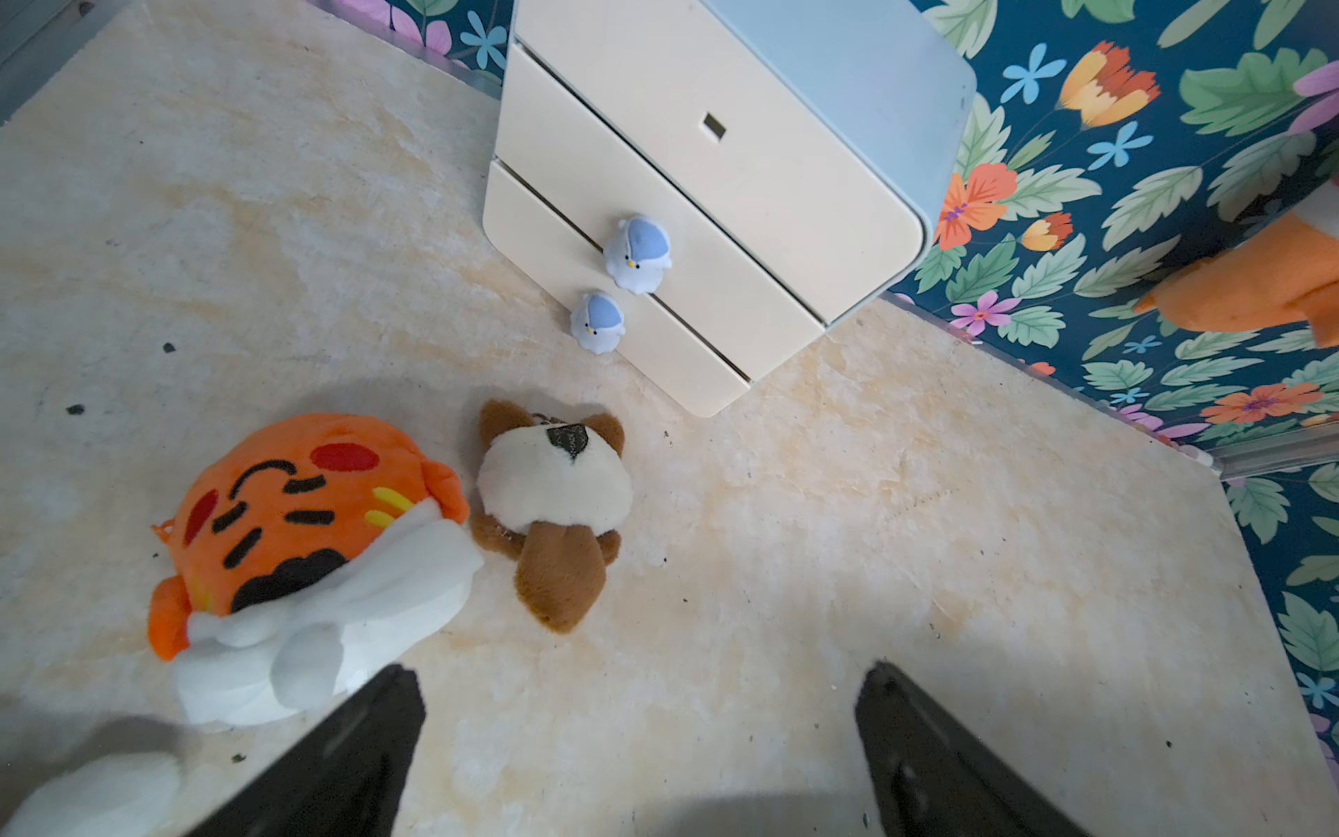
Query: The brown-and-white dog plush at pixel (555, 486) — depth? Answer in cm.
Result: 21.0 cm
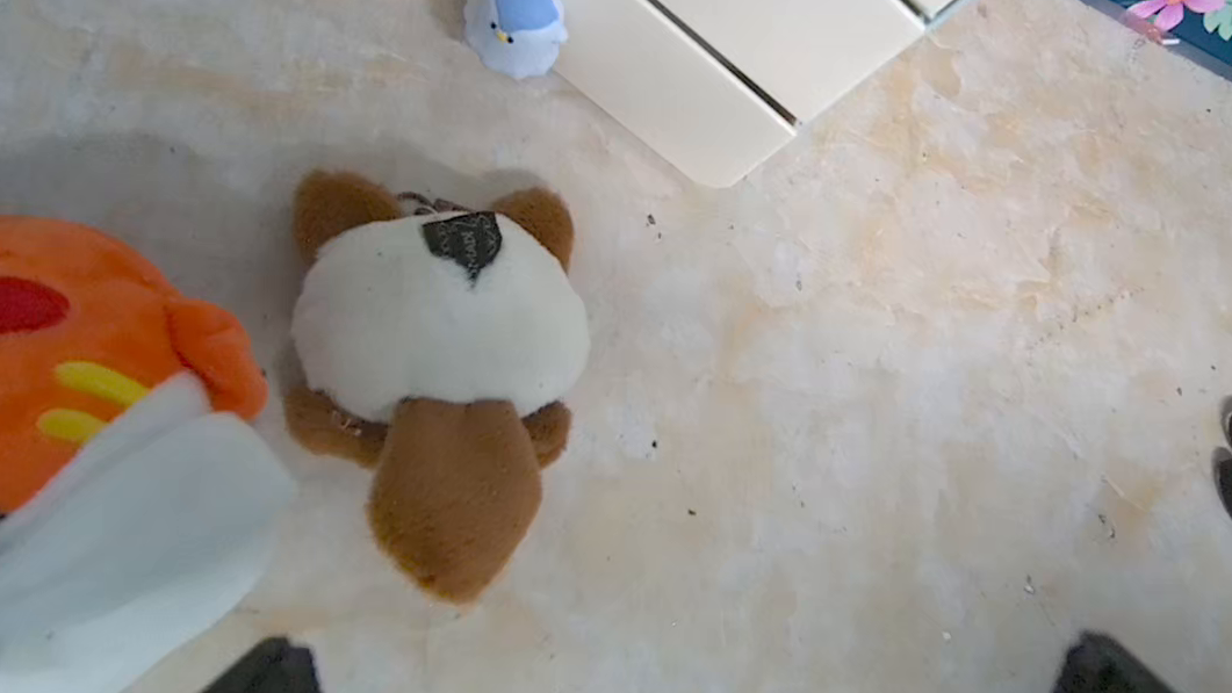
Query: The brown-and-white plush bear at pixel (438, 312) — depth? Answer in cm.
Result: 18.8 cm
